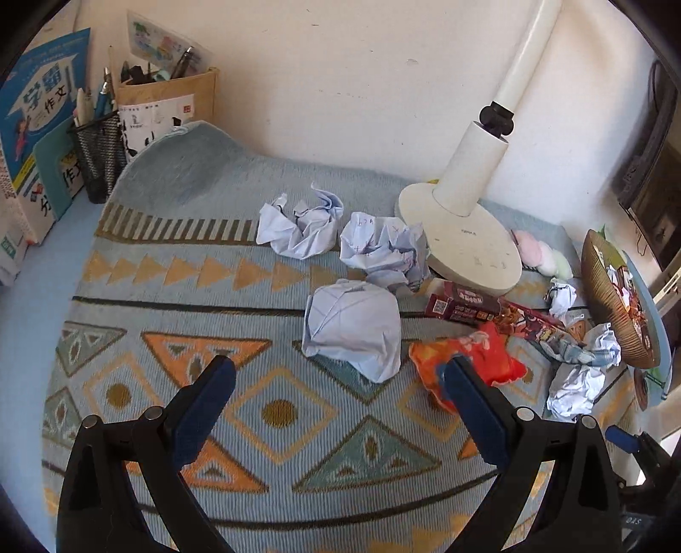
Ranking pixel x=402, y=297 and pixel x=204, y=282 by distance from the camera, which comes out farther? pixel x=402, y=297
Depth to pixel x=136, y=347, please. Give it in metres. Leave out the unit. 0.124
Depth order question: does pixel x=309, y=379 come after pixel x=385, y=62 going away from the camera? no
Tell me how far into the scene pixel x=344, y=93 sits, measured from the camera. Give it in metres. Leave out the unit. 0.218
